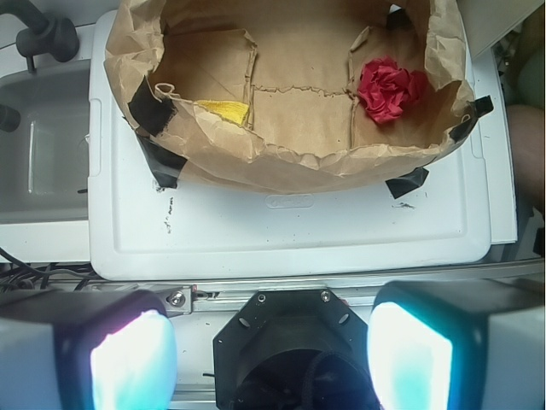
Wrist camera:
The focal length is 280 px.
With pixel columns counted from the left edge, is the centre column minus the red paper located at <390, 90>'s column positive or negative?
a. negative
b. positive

a

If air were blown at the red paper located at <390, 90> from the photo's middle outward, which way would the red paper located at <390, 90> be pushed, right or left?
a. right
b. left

a

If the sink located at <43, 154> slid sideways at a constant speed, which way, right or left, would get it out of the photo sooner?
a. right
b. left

b

